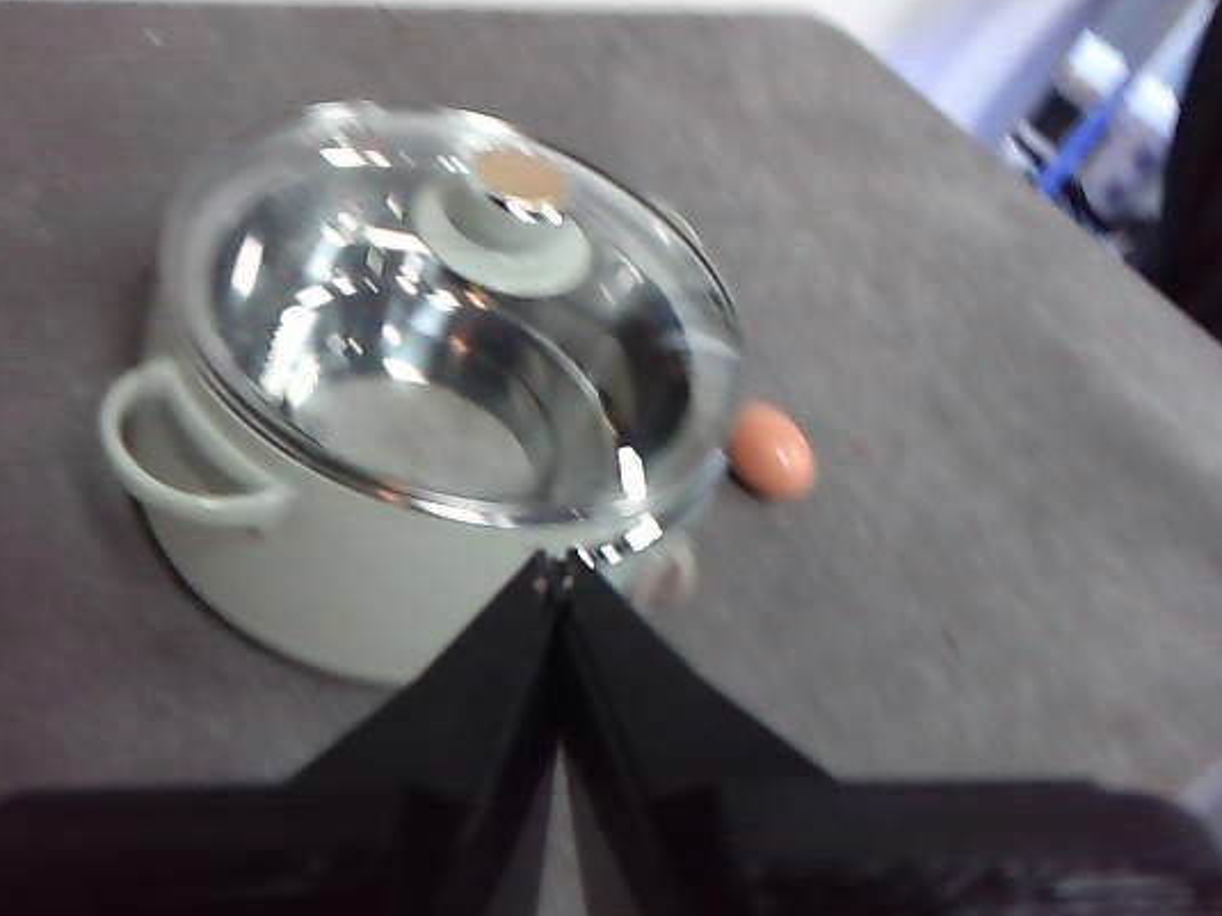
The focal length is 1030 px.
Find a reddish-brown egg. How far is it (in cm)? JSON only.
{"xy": [770, 453], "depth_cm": 57.1}
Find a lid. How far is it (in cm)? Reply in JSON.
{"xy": [430, 304], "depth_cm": 50.6}
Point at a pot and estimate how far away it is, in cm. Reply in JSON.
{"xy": [439, 357], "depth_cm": 52.8}
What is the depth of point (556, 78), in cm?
85.3
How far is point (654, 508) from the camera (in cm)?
38.4
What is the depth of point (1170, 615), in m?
0.630
